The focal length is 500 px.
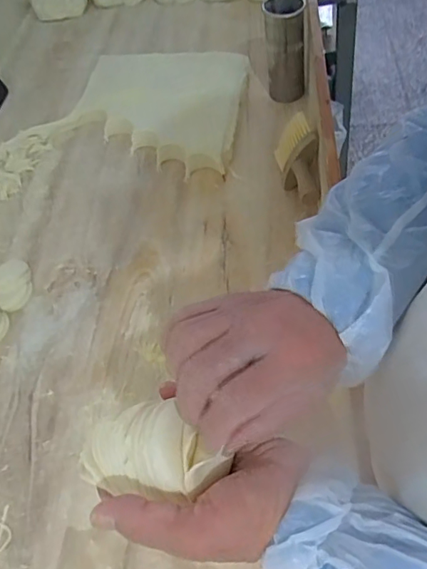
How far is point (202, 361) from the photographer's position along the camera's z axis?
0.258 metres

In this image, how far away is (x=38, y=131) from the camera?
0.866 metres

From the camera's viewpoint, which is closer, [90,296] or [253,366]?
[253,366]

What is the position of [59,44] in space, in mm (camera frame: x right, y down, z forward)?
(-311, -488, 1057)

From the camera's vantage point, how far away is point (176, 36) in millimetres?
1083

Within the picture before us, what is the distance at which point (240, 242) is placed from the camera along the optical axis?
71.1 cm

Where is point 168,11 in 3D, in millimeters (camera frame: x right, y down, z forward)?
(-96, -596, 1115)

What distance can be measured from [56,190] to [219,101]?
12.12 inches

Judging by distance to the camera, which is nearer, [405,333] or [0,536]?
[405,333]

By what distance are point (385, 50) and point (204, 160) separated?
1785 mm

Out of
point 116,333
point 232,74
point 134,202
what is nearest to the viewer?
point 116,333

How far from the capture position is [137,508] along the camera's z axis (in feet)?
0.838

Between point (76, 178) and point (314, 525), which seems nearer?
point (314, 525)

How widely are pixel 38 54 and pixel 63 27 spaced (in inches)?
4.01

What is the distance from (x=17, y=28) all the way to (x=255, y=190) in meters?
0.647

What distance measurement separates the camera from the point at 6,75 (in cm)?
100.6

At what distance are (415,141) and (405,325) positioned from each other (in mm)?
139

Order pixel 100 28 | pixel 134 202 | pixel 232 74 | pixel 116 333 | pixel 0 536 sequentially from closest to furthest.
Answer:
pixel 0 536 → pixel 116 333 → pixel 134 202 → pixel 232 74 → pixel 100 28

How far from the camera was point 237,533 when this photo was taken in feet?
0.808

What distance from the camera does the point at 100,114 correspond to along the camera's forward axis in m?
0.896

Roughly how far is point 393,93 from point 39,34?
4.945 feet

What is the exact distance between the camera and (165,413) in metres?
0.289

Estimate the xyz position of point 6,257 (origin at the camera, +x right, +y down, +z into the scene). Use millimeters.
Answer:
(-299, -39, 755)
